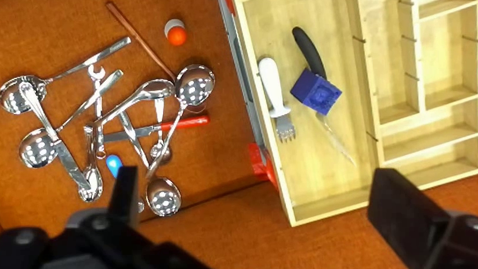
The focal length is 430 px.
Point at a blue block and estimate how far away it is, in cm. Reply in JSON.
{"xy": [315, 92], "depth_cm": 53.1}
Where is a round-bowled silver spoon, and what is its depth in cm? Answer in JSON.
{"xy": [163, 195], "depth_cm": 78.0}
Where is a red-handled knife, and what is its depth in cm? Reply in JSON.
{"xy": [194, 121], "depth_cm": 71.6}
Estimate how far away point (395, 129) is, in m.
0.601
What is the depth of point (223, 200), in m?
0.787
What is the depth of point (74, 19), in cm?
65.3
